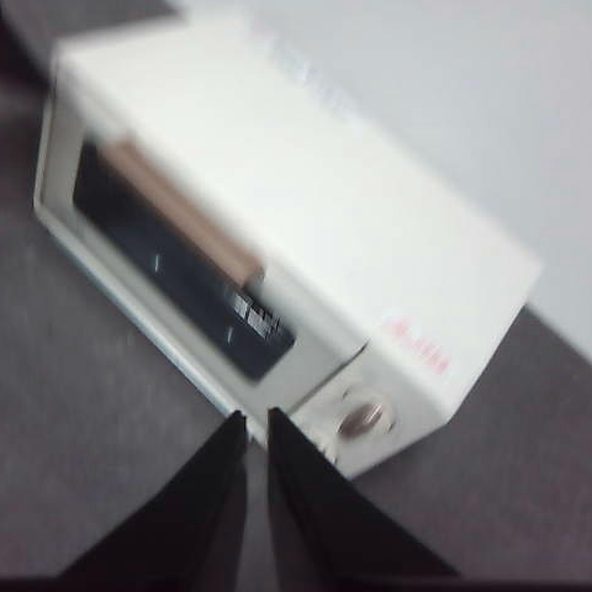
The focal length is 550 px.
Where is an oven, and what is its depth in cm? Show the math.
Location: (343, 222)
Endpoints: (52, 59), (462, 401)
Span in the image = sqrt((462 - 52)**2 + (401 - 59)**2) = 534 px
Physical span ~ 34.9 cm
Depth = focal length * physical span / span in the image = 550 * 34.9 / 534 = 35.9 cm
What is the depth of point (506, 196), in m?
0.71
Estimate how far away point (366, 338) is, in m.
0.34
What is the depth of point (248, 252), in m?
0.35
